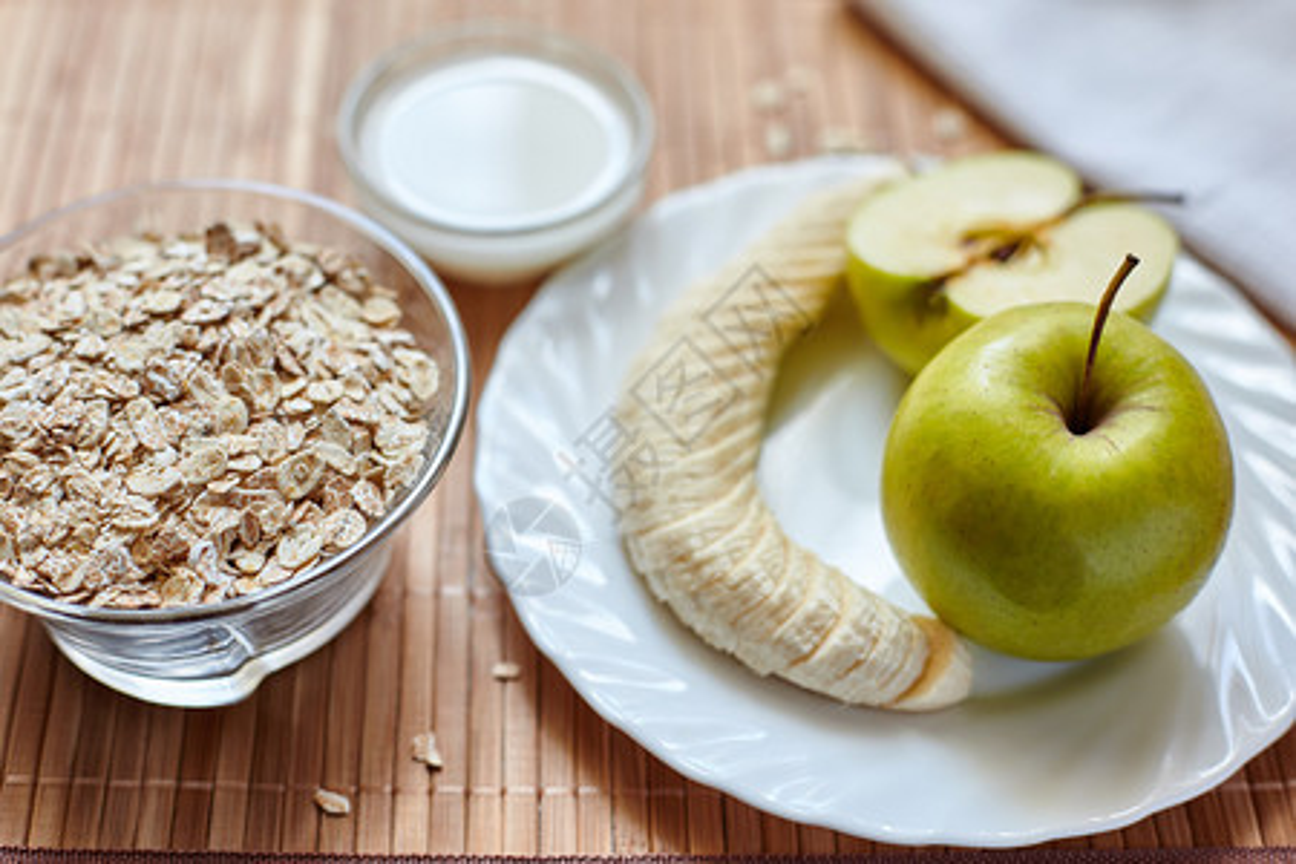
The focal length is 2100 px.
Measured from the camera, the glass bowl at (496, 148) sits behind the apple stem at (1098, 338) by 112 millimetres.
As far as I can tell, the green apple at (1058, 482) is 426 millimetres from the camera.
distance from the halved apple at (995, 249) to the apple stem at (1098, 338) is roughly 66 millimetres
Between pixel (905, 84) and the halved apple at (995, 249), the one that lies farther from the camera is pixel (905, 84).
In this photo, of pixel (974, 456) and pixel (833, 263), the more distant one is pixel (833, 263).
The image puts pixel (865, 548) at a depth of 487 millimetres.
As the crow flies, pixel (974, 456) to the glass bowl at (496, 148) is 179 millimetres.
